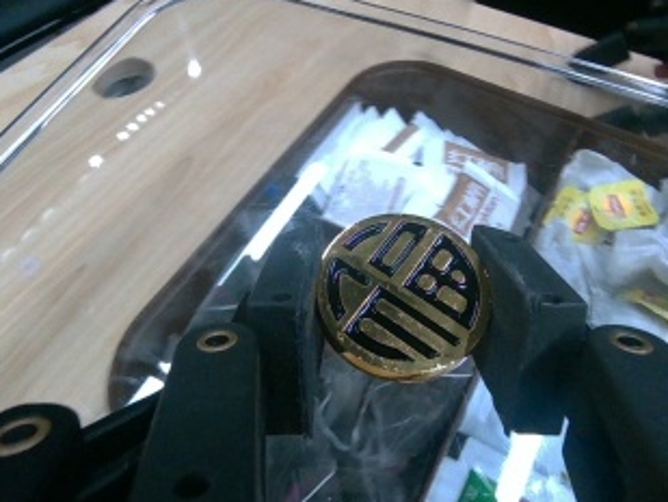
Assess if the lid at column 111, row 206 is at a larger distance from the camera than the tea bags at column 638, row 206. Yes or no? Yes
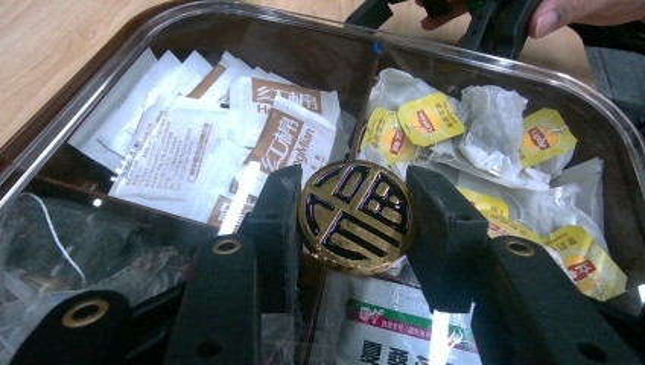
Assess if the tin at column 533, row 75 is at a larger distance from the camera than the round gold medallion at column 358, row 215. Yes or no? Yes
